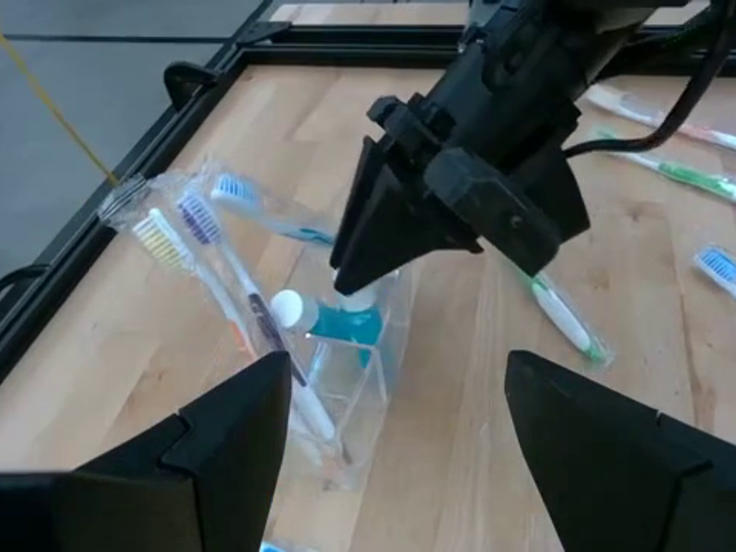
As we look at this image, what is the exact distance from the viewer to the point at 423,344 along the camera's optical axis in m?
0.36

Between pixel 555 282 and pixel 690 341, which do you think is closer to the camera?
pixel 690 341

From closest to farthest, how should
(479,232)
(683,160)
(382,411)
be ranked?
(479,232) < (382,411) < (683,160)

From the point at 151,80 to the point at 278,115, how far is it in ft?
7.37

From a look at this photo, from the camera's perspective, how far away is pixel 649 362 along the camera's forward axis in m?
0.33

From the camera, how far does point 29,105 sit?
2.41 metres

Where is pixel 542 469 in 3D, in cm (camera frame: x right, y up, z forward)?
(3.2, -3.5, 9.1)

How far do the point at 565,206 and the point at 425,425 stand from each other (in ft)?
0.52

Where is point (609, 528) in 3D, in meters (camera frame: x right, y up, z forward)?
(0.035, -0.037, 0.072)

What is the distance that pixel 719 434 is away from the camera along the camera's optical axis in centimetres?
29.8

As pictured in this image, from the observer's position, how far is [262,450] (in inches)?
3.31

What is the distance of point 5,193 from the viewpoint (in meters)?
1.98

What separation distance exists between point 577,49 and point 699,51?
41.2cm

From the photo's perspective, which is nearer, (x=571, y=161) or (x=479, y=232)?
(x=479, y=232)

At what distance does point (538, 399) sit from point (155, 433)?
65mm

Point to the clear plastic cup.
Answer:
(354,361)

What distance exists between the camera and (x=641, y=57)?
533mm

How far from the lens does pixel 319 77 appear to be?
613 millimetres
